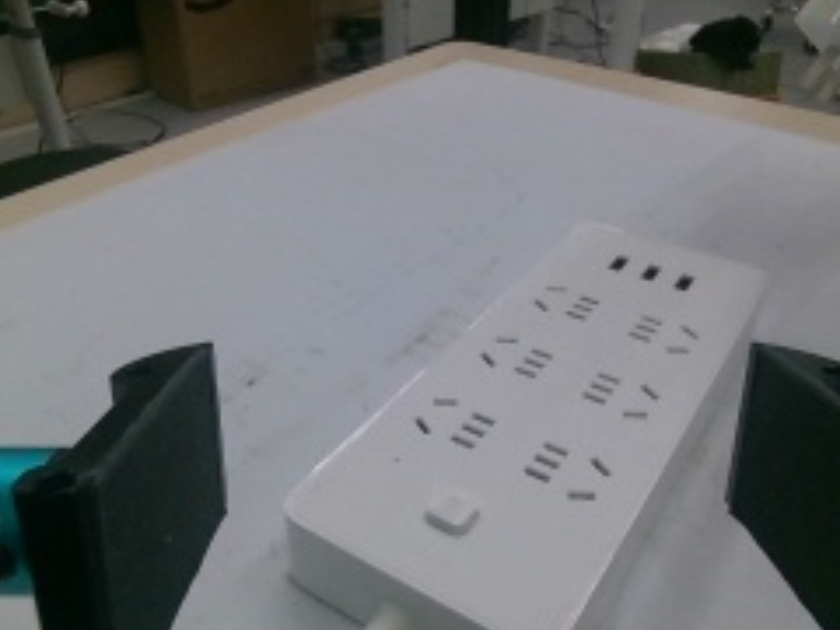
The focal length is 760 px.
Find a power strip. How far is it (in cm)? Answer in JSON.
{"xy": [474, 516], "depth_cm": 20.9}
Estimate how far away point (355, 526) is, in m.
0.207
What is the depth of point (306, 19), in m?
2.613
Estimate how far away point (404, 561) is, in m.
0.198
